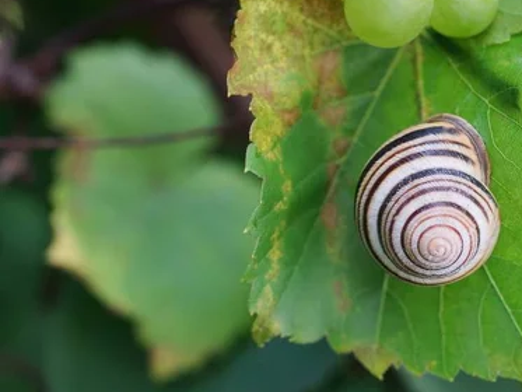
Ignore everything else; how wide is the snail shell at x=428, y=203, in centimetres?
Something like 2.1 cm.
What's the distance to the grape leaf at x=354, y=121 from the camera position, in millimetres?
About 182 mm.
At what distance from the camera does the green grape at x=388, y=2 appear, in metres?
0.165 m.
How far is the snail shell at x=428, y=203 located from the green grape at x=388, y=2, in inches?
Straight line: 1.0 in.
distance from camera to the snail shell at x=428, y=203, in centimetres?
Looks like 16.7 cm.
